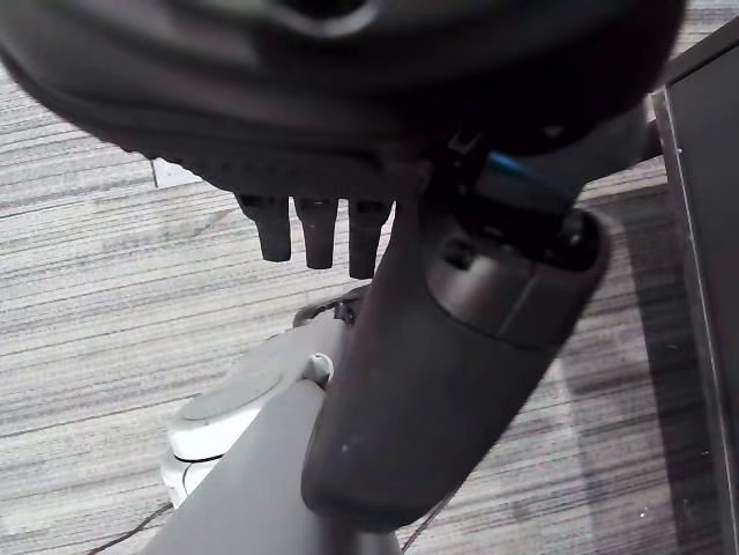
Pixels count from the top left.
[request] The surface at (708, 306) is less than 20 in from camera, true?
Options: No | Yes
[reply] Yes
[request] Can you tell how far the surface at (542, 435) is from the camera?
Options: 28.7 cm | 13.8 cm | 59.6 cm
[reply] 59.6 cm
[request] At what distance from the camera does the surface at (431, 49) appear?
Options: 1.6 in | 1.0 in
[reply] 1.6 in
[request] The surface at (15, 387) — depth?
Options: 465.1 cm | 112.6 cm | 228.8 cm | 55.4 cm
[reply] 55.4 cm
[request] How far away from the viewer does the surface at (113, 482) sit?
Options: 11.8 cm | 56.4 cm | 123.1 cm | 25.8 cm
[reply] 56.4 cm
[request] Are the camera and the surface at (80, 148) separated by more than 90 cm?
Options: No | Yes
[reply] No
